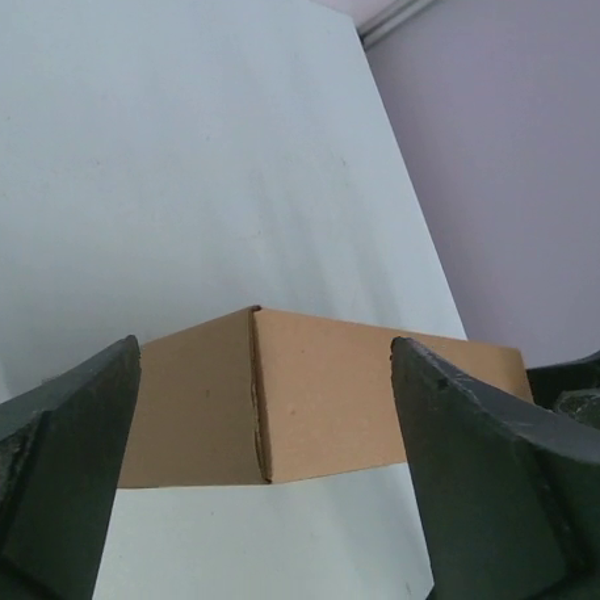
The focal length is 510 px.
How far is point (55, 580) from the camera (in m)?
0.092
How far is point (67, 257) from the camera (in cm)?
33.6
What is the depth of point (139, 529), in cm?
32.0
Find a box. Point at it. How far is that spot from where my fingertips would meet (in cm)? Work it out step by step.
Where the fingertips would meet: pixel (261, 350), depth ≈ 14.9 cm
Box: pixel (259, 395), depth ≈ 17.6 cm
Ahead = object depth − fingertip depth = 17.6 − 14.9 = 2.7 cm
Right of the fingertips ≈ -0.1 cm
Down from the fingertips ≈ 1.9 cm
Distance = √(ahead² + right² + down²) = √(2.7² + (-0.1)² + 1.9²) = 3.3 cm
